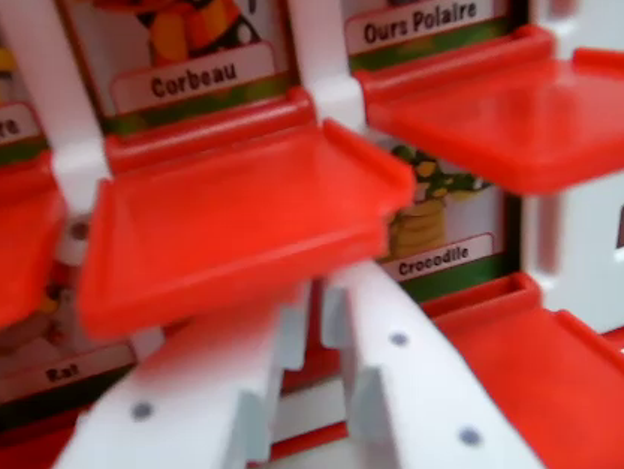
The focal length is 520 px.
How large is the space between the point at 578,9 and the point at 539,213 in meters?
0.030

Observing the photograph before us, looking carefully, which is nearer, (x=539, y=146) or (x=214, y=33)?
(x=539, y=146)

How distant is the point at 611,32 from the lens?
0.069m

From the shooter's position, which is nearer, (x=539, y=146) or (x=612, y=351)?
(x=539, y=146)

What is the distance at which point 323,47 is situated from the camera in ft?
0.210

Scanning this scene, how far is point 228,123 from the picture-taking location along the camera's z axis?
6.2 cm

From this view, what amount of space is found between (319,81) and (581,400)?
0.052m

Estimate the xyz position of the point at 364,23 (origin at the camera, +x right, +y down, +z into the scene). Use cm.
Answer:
(0.7, -2.7, 6.7)

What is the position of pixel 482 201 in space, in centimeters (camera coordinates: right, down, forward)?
(2.7, -0.5, 8.7)

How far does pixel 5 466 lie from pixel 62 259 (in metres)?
0.033

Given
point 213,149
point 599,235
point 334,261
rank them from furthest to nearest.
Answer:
point 599,235, point 213,149, point 334,261

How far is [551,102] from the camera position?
0.169 ft

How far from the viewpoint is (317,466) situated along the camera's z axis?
96 millimetres

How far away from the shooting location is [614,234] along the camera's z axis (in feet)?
0.282

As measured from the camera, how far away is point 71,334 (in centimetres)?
7.6

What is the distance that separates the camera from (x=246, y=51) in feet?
0.214

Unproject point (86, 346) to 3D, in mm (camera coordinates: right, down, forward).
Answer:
(-35, 17, 77)

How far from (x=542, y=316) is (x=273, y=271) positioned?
0.059 metres

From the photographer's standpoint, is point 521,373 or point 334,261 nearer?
point 334,261

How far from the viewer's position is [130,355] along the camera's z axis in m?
0.081

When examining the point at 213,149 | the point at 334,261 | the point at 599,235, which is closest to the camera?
the point at 334,261
